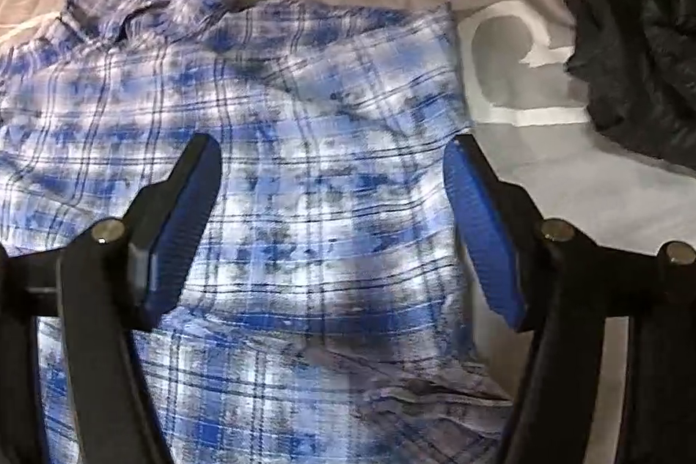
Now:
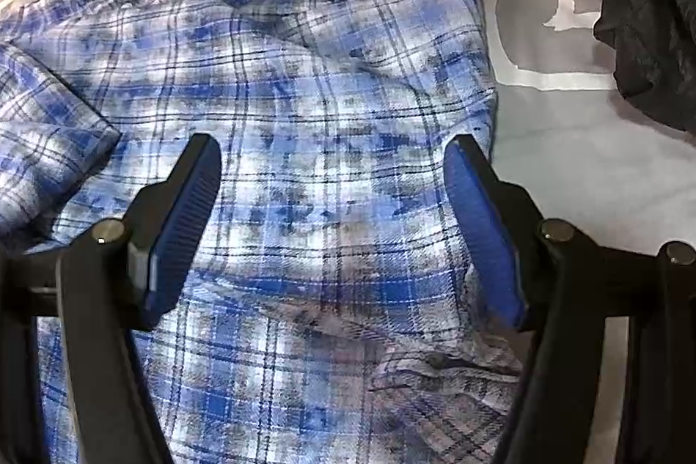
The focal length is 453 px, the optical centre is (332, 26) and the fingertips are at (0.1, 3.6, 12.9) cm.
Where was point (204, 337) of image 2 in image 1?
[196, 369]
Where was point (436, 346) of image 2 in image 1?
[417, 374]
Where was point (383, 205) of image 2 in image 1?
[364, 243]
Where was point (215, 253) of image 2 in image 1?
[205, 290]
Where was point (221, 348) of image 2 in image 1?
[212, 380]
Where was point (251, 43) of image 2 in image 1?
[234, 88]
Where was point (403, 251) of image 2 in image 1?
[383, 286]
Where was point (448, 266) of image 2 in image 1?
[426, 299]
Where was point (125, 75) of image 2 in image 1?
[113, 118]
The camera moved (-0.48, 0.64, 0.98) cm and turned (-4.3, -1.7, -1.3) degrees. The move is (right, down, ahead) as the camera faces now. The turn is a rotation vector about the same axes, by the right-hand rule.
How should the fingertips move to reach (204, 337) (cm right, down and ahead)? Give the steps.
Match in image 1: (196, 369)
Lens distortion: too large to triangulate
Estimated depth ≈ 16.2 cm
Right of the camera ≈ -5.8 cm
Down from the camera ≈ 14.0 cm
Offset = (right, down, depth) − fingertips = (-5.8, 14.0, 16.2) − (0.1, 3.6, 12.9) = (-5.9, 10.4, 3.3) cm
Would the fingertips close on that exact spot? no
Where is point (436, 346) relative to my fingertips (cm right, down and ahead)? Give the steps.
Match in image 1: (417, 374)
Lens distortion: too large to triangulate
Estimated depth ≈ 13.6 cm
Right of the camera ≈ 3.9 cm
Down from the camera ≈ 12.1 cm
Offset = (right, down, depth) − fingertips = (3.9, 12.1, 13.6) − (0.1, 3.6, 12.9) = (3.8, 8.5, 0.7) cm
Would the fingertips close on that exact spot? no
